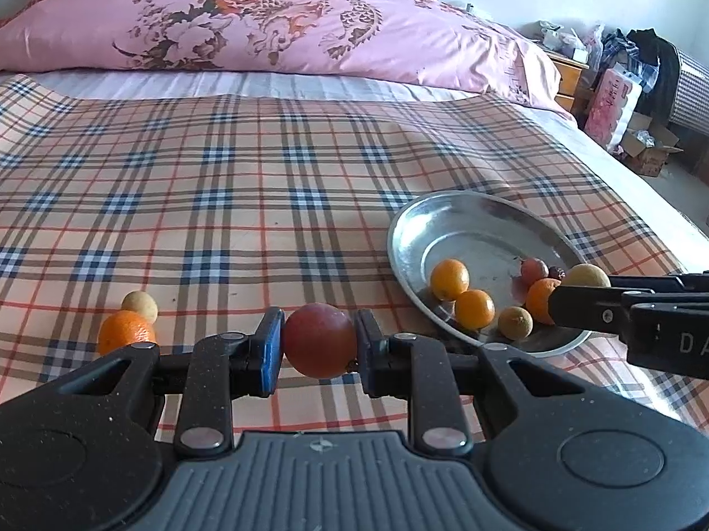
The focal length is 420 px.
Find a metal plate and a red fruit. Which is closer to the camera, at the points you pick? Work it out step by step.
Metal plate: pixel (482, 231), depth ≈ 41.9 cm
Red fruit: pixel (319, 341), depth ≈ 13.2 cm
Depths: 13.2 < 41.9
Closer to the camera: red fruit
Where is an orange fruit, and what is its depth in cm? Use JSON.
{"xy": [121, 328], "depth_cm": 23.4}
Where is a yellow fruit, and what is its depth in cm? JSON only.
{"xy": [473, 308], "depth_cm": 30.3}
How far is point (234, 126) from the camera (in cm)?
54.8
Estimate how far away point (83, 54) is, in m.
0.72
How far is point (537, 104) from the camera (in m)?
1.01
